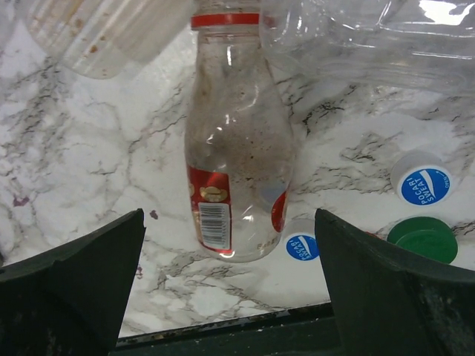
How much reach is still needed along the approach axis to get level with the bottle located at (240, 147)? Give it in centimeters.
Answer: It's 2.5 centimeters.
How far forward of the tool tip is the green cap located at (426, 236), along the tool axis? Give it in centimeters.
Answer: 1.0 centimeters along the approach axis.
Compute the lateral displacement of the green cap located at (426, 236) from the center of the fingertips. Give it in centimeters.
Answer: Roughly 12.7 centimeters right for the green cap located at (426, 236).
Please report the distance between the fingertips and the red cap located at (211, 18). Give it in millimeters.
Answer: About 93 millimeters from the red cap located at (211, 18).
